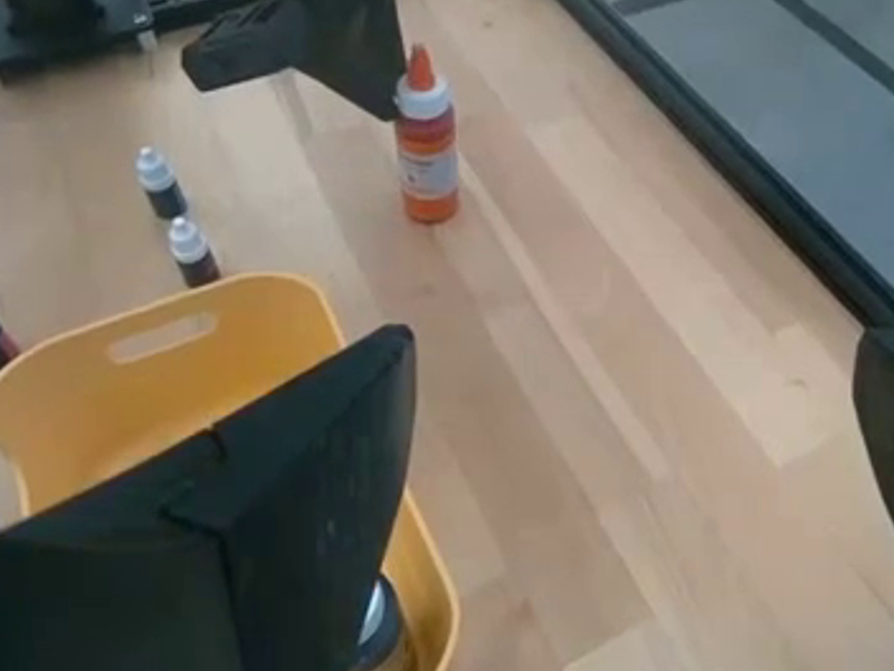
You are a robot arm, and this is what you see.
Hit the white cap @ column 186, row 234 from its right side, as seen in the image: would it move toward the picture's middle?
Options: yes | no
no

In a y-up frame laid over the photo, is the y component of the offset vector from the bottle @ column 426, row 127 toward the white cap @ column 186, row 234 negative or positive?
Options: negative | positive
negative

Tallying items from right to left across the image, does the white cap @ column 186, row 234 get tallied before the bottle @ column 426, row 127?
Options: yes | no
no

